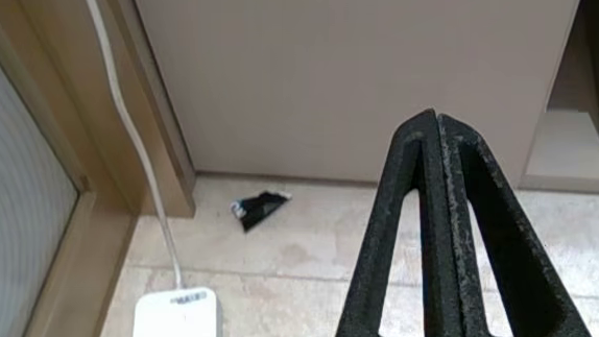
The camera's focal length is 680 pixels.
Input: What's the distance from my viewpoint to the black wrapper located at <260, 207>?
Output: 84.0 centimetres
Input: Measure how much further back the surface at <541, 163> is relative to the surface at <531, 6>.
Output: 22.7 centimetres
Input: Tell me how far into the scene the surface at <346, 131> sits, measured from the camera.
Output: 75.9 centimetres
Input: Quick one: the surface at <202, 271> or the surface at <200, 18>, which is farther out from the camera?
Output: The surface at <202, 271>
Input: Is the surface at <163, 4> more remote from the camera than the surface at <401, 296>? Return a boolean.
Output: False
